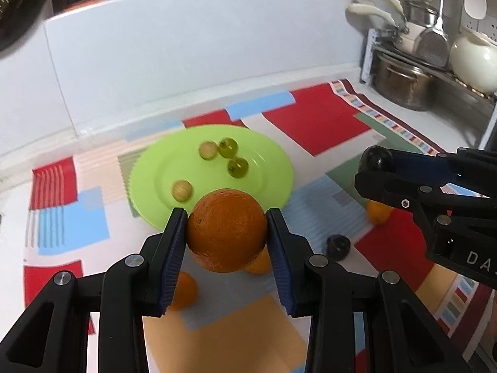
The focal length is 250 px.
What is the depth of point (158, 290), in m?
0.066
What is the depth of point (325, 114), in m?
0.474
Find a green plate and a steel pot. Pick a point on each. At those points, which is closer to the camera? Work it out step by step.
Green plate: pixel (171, 158), depth ~ 36.4 cm
Steel pot: pixel (404, 84), depth ~ 47.7 cm
Depths: 36.4 < 47.7
Answer: green plate
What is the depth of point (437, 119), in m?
0.466
